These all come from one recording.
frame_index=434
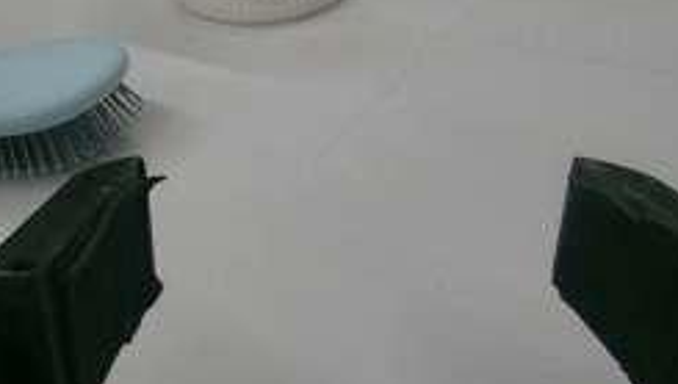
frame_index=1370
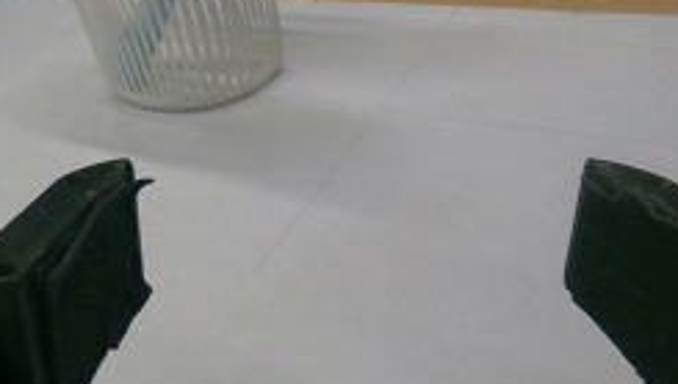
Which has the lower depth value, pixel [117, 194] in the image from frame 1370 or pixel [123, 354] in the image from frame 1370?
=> Pixel [117, 194] in the image from frame 1370.
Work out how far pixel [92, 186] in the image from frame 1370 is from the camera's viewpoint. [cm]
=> ~8.5 cm.
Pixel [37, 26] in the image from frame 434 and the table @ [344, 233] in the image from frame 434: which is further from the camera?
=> Pixel [37, 26] in the image from frame 434.
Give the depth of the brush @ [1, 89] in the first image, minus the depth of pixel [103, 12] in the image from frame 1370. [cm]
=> -8.5 cm.
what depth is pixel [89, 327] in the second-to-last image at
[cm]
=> ~7.4 cm.
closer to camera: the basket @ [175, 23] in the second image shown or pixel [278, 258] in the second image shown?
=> Pixel [278, 258] in the second image shown.
